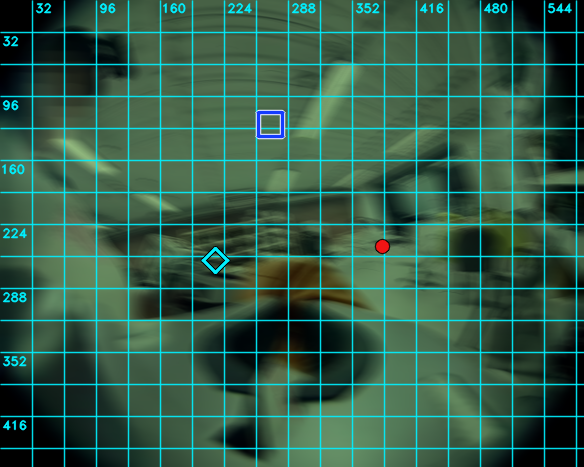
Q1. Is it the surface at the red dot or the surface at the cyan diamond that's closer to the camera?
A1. surface at the cyan diamond

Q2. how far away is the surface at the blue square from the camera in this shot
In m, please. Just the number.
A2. 1.89

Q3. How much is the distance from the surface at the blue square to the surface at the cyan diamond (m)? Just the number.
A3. 3.72

